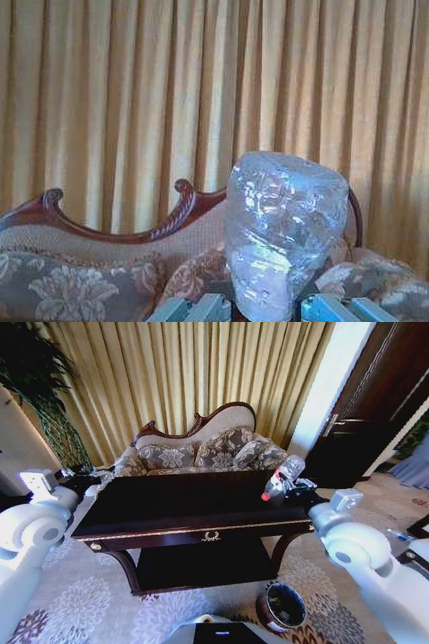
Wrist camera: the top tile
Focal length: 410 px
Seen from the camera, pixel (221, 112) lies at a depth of 2.3 metres.
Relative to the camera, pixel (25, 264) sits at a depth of 1.6 metres.
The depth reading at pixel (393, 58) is 2.4 metres.
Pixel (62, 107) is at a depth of 2.4 metres.
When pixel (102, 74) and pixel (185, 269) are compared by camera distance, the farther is pixel (102, 74).
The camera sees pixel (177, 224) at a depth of 1.8 metres.
